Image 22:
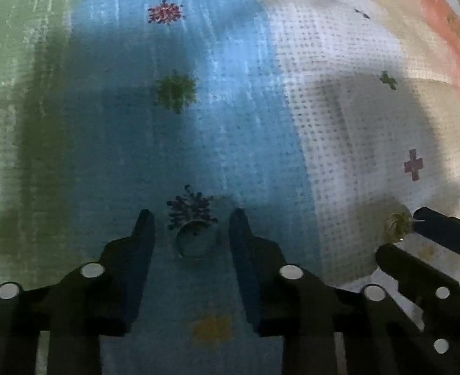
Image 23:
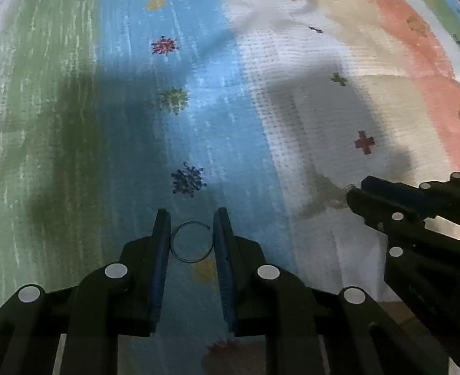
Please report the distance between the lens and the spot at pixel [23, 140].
6.5 inches.

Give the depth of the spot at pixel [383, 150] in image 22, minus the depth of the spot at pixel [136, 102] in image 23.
-1.5 inches.

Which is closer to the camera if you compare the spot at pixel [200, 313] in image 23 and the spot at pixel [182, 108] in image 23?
The spot at pixel [200, 313] in image 23.

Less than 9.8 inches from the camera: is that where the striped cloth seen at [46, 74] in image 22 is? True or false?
True.

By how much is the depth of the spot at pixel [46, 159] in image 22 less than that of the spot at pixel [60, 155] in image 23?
2.2 inches.

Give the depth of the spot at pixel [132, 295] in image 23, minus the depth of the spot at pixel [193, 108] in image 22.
-2.4 inches.

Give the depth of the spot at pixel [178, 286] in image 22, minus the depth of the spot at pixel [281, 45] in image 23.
-3.9 inches.

